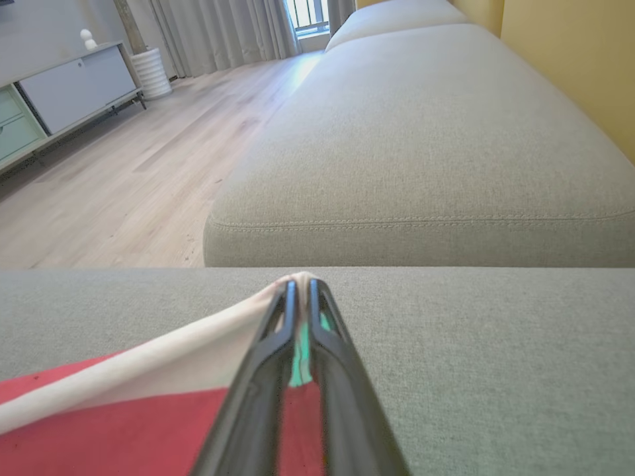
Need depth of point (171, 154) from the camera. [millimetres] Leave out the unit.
1717

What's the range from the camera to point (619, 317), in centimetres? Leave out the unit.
19.8

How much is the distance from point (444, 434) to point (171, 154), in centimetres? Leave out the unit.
185.4

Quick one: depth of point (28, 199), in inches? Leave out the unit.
62.9

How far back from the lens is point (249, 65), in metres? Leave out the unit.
3.335

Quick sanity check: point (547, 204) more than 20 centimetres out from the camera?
Yes

